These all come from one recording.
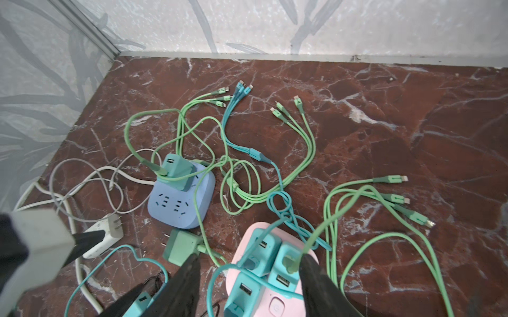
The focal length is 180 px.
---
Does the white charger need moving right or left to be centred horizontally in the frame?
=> right
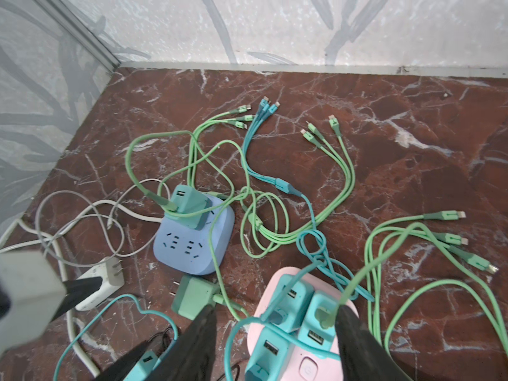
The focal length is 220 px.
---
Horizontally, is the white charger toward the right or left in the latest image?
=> left
